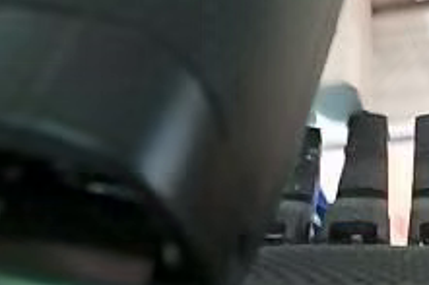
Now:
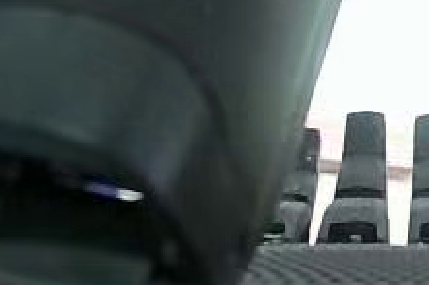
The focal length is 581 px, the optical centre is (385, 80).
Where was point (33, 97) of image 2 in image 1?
on the gripper
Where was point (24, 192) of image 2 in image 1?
on the gripper
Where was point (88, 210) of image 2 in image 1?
on the gripper
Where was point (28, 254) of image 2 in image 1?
on the gripper
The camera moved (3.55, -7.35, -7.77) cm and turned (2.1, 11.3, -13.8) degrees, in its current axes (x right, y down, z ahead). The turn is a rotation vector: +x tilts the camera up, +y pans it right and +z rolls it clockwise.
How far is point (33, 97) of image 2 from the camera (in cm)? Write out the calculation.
In image 1: it moves with the camera, so can't triangulate
Depth by eye ≈ 4.9 cm
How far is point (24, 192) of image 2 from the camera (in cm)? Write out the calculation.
In image 1: it moves with the camera, so can't triangulate
Depth by eye ≈ 5.5 cm
